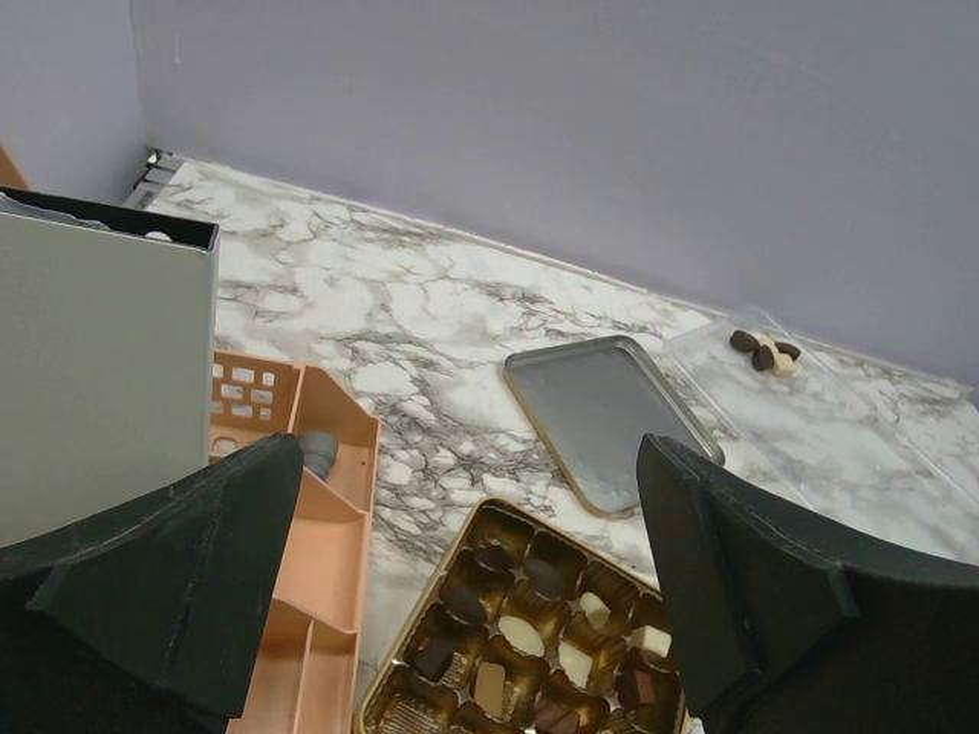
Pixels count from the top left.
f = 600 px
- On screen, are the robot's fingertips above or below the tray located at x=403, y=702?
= above
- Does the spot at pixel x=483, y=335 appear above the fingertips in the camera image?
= yes
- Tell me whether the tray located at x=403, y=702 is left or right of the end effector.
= left
